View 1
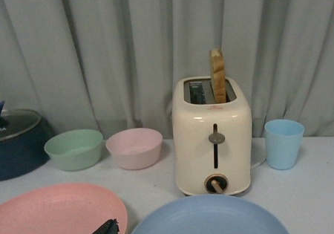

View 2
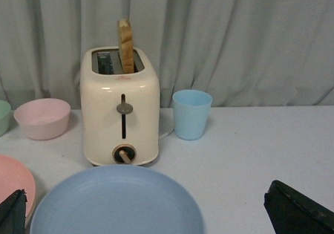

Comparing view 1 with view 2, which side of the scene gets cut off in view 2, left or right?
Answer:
left
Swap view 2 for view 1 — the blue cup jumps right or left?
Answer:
right
